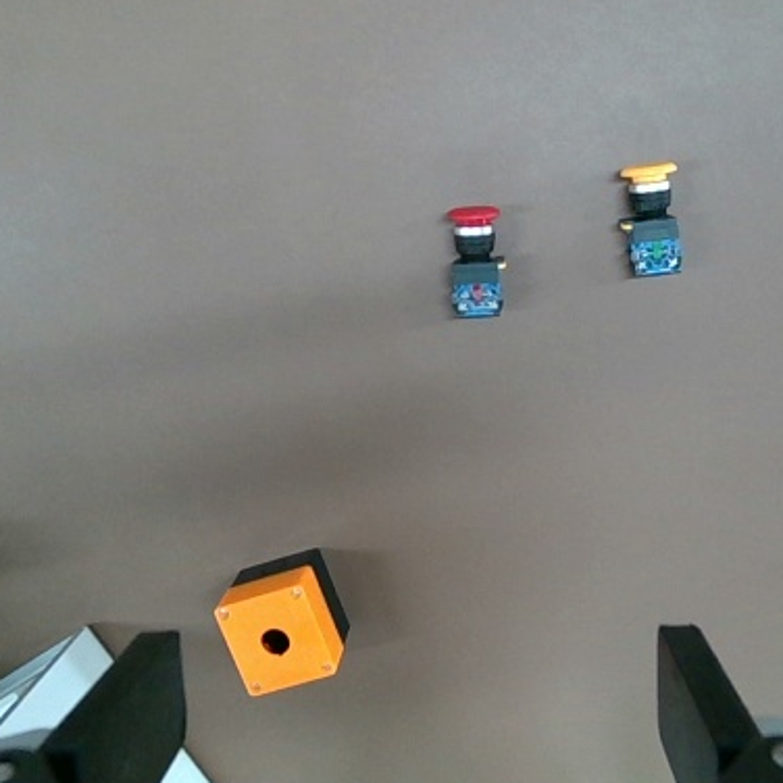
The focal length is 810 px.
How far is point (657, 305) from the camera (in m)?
0.602
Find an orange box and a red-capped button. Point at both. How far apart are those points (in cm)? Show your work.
Orange box: at (282, 617), depth: about 59.6 cm
Red-capped button: at (465, 215), depth: about 57.1 cm
Offset in the image plane: about 32.3 cm
Depth offset = 59.6 - 57.1 = 2.5 cm
Straight-line distance = sqrt(offset in the image plane^2 + depth offset^2) = sqrt(32.3^2 + 2.5^2) = 32.4 cm
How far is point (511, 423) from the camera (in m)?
0.625
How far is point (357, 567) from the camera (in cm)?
65.4
